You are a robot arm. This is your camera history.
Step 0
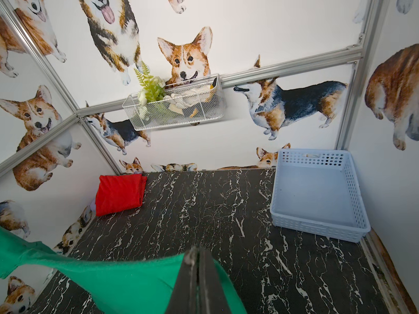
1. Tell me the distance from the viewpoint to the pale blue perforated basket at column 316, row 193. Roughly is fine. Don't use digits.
Seventy centimetres
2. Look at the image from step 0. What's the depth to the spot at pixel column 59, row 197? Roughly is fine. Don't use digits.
Seventy-eight centimetres
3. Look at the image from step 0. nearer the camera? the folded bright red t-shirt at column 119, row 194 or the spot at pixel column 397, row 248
The spot at pixel column 397, row 248
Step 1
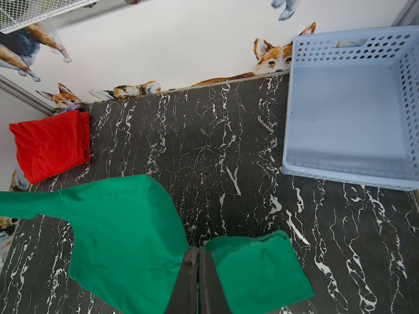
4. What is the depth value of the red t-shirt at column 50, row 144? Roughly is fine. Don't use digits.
Fifty-eight centimetres
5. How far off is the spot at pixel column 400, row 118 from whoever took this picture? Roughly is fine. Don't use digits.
Forty-two centimetres
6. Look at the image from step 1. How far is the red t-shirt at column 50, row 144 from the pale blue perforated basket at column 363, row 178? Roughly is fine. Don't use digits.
Eighty-seven centimetres
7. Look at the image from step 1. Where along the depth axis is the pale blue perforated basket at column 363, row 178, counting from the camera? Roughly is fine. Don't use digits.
Thirty-three centimetres
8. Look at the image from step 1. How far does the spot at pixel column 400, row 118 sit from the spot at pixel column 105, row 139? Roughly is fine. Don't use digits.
Eighty-three centimetres
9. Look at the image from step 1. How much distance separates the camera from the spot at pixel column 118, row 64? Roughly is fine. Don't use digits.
Fifty-six centimetres
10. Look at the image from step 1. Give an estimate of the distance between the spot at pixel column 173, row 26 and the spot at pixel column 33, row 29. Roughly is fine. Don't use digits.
Thirty-eight centimetres
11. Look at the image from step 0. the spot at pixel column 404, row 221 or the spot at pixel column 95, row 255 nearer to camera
The spot at pixel column 404, row 221
